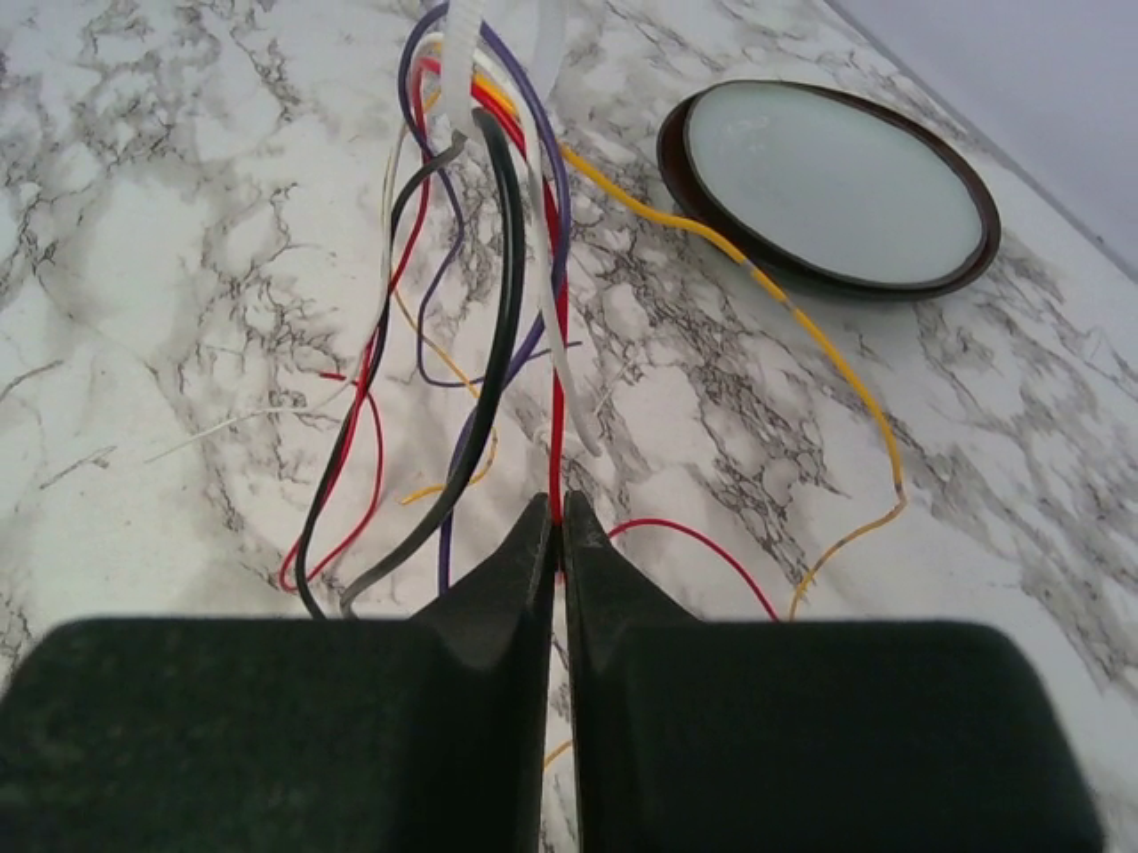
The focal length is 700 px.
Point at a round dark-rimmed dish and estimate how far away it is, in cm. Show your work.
Pixel: (697, 203)
Opposite edges: (676, 107), (981, 273)
Size in the image = √((981 − 676)² + (273 − 107)²) = 347 px
Actual size ≈ 20.1 cm
Depth = focal length × actual size ÷ size in the image = 700 × 20.1 ÷ 347 = 40.5 cm
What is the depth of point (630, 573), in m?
0.101
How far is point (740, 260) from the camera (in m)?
0.365
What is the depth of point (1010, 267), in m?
0.423
